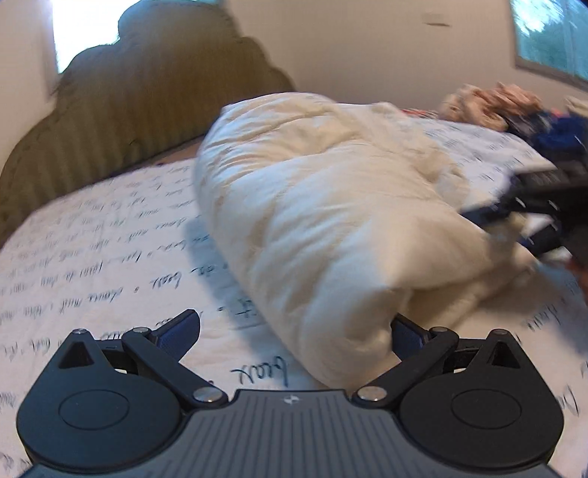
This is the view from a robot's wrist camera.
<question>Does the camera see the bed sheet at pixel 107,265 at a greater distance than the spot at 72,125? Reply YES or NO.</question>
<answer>NO</answer>
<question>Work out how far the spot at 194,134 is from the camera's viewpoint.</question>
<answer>124.0 cm</answer>
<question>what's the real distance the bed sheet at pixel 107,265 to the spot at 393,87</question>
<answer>208.7 cm</answer>
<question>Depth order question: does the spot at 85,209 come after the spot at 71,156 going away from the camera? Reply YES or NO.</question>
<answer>NO</answer>
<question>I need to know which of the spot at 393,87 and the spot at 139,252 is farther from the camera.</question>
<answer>the spot at 393,87</answer>
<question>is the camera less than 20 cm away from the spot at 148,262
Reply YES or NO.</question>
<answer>NO</answer>
